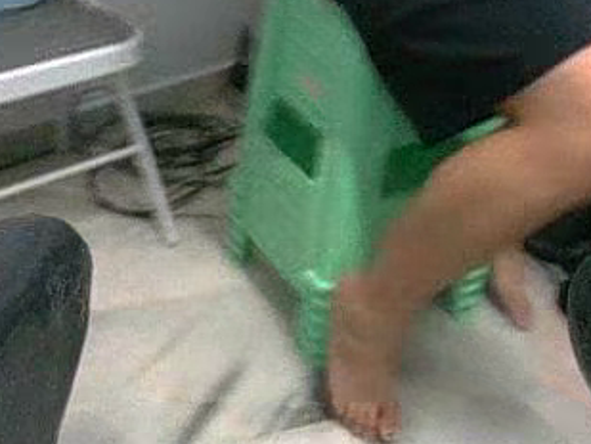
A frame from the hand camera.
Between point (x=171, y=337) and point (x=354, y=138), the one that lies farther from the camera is point (x=171, y=337).
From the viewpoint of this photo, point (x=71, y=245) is 0.09 m away.
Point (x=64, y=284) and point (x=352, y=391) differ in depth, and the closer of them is point (x=64, y=284).
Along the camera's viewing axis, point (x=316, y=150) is 1.07 m out.
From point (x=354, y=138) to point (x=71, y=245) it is 0.91 m.
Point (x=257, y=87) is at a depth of 1.17 m.
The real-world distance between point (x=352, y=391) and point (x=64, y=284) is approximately 1.01 m.
